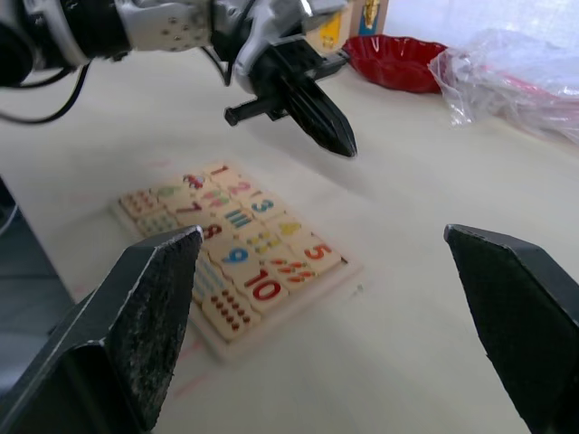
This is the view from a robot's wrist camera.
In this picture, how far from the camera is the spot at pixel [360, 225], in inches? Around 12.6 inches.
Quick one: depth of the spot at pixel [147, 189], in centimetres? About 34.8 centimetres from the camera.
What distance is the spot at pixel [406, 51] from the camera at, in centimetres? The spot at pixel [406, 51] sits about 69.8 centimetres away.
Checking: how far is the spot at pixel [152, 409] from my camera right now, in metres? 0.068 metres or so.
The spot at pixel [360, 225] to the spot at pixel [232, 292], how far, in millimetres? 131 millimetres
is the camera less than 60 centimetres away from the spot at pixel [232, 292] yes
